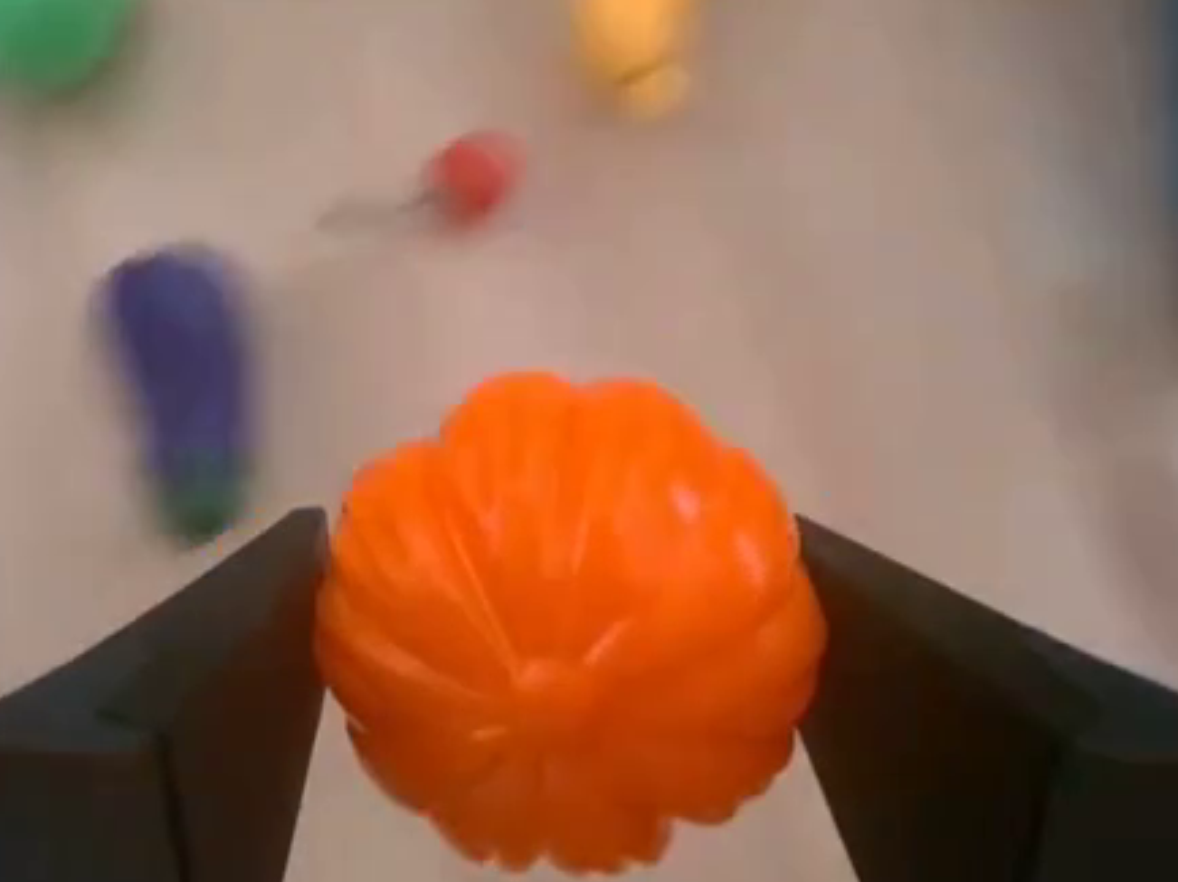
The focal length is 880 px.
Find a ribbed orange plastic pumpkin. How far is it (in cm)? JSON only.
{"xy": [571, 630], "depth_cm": 7.5}
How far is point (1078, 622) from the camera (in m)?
0.283
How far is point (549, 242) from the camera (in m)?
0.276
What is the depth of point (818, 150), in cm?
30.1
